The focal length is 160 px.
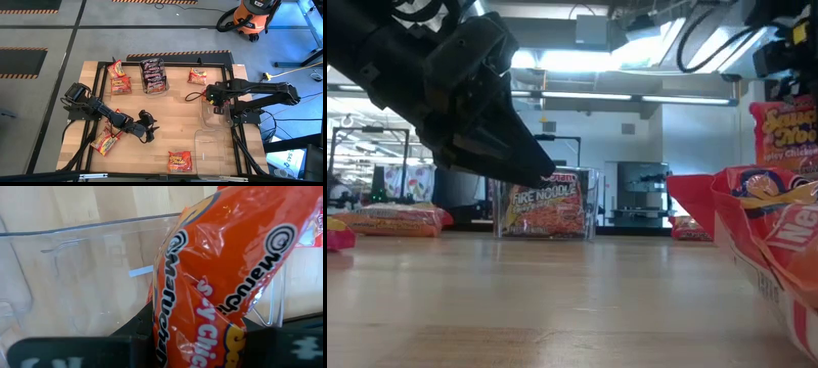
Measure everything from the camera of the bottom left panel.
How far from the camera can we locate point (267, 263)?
56 mm

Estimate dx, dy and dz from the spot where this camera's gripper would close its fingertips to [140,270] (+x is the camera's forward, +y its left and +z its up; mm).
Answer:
(117, 39, 28)

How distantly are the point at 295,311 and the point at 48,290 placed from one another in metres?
0.382

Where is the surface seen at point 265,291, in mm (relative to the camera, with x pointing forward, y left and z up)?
(259, -166, -24)

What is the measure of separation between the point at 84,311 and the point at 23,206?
0.148m

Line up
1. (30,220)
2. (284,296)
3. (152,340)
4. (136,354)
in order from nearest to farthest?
(136,354) → (152,340) → (30,220) → (284,296)

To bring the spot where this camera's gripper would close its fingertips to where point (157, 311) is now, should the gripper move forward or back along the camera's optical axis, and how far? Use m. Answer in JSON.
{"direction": "back", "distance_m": 0.046}

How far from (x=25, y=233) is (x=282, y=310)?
1.274ft

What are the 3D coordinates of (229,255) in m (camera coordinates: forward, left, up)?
(0.056, -0.023, 0.007)

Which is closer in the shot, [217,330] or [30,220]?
[217,330]

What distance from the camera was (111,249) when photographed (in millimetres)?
216

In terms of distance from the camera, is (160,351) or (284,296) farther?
(284,296)

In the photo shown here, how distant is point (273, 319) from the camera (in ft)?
0.881

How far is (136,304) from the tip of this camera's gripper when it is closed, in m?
0.138

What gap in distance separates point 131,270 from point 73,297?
8.8 centimetres

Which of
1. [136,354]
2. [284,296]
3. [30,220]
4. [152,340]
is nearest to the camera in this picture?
[136,354]

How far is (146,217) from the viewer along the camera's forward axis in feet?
0.702

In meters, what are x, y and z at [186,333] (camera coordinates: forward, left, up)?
(0.056, -0.009, -0.019)

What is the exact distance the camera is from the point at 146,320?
0.233 feet

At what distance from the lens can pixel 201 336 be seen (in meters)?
0.054

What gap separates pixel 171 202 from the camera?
213mm

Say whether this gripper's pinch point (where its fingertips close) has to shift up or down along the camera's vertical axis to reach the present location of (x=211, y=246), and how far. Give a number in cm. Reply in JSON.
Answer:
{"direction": "up", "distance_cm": 2.9}

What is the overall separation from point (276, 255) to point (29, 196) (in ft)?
0.827

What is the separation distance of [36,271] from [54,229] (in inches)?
2.36

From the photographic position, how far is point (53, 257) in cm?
20.9

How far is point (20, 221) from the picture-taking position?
0.196m
